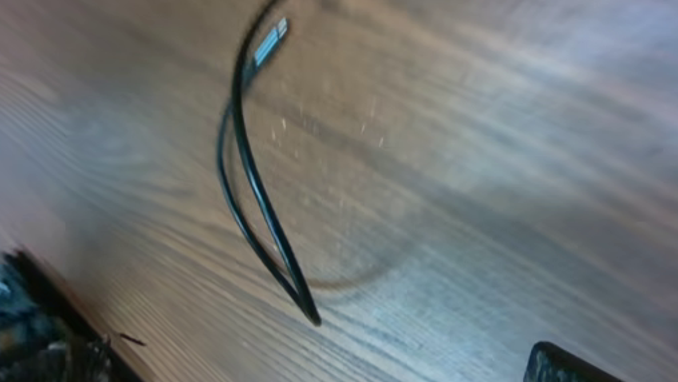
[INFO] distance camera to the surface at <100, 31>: 34.7 centimeters
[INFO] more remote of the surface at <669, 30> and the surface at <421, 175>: the surface at <421, 175>
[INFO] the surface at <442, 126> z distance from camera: 21.9 centimeters
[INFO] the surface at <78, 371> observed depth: 8.3 centimeters
